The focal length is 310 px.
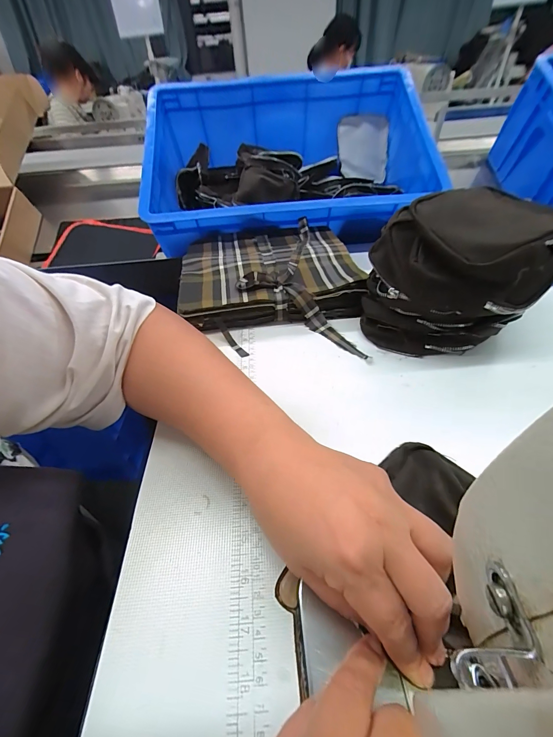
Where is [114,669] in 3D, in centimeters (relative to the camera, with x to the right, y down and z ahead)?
(-9.6, 17.8, 18.4)

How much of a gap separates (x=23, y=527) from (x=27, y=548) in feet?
0.046

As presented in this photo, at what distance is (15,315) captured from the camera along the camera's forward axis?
8.24 inches

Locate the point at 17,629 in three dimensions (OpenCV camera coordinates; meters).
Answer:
(-0.154, 0.155, 0.185)

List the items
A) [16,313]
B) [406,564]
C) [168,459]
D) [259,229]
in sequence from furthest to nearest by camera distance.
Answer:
[259,229] > [168,459] > [16,313] > [406,564]

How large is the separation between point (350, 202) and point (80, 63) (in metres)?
2.188

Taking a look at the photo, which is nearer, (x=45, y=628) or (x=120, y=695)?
(x=120, y=695)

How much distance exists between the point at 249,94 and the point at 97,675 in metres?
0.912

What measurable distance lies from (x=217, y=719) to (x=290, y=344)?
318 mm

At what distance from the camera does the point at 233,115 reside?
698 mm

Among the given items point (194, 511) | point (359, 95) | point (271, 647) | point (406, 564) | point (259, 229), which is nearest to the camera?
point (406, 564)

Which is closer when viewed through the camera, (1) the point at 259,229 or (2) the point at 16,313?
(2) the point at 16,313

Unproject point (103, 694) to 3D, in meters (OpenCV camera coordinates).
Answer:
(-0.098, 0.184, 0.176)

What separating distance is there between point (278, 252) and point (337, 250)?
0.091 m

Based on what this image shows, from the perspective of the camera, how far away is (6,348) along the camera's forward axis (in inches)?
7.94

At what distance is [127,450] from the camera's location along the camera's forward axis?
79.6 centimetres

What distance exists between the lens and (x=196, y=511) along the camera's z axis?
0.248 meters

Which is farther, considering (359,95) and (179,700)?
(359,95)

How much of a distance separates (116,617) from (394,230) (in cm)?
42.6

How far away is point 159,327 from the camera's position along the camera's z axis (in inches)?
11.52

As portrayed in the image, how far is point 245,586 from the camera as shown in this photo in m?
0.210

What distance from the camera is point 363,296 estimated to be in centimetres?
40.4

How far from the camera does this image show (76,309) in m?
0.239
